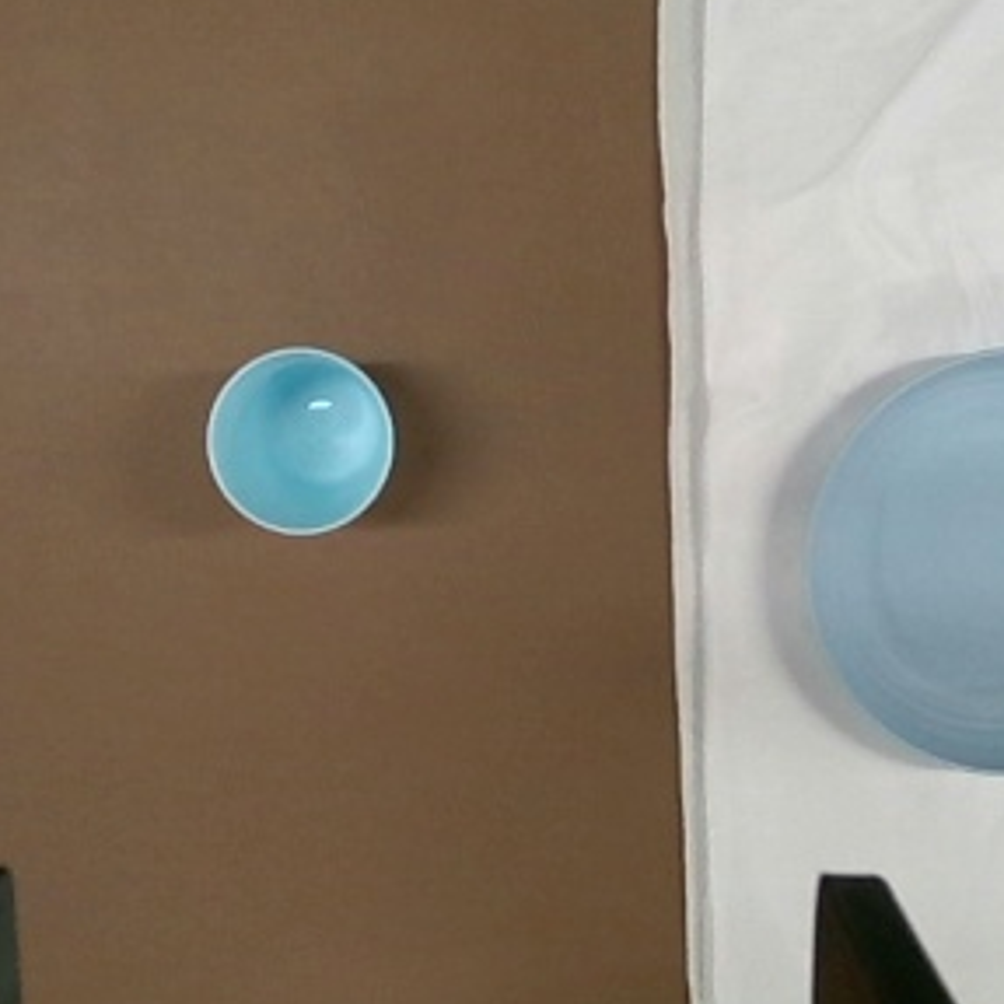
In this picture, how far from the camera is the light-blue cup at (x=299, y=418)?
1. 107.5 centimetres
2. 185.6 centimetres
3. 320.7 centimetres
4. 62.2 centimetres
4
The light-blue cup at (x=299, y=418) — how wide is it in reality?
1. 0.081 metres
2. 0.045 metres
1
